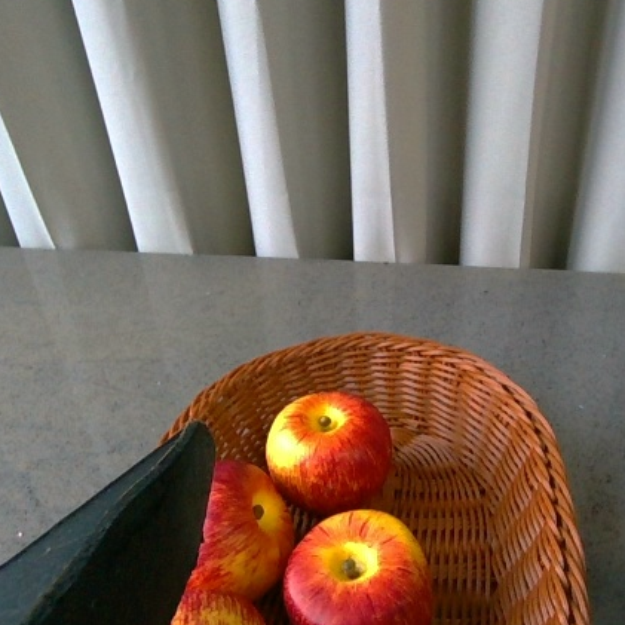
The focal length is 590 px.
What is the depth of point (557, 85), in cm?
58.2
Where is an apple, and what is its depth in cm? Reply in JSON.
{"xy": [357, 581], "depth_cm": 26.0}
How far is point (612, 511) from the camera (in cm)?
38.8
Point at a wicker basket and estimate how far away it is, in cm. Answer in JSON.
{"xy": [478, 487], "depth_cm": 38.4}
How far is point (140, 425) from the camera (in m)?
0.47
